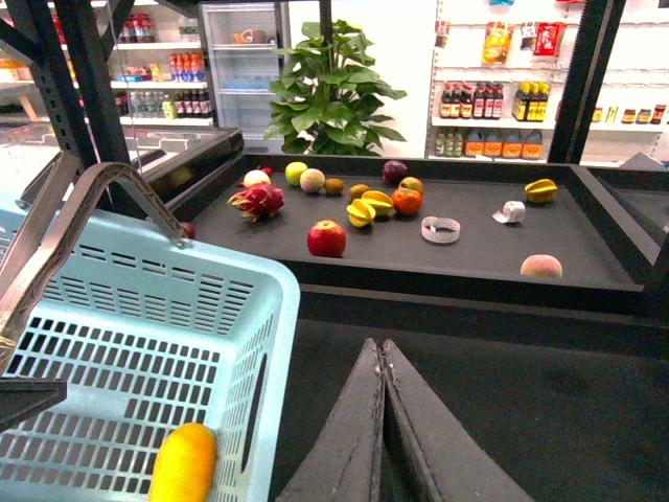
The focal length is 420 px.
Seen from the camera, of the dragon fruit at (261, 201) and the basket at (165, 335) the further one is the dragon fruit.
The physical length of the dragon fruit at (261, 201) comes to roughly 136 mm.
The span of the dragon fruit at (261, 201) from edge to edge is 94 mm.
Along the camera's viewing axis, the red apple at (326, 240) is 985 mm out.
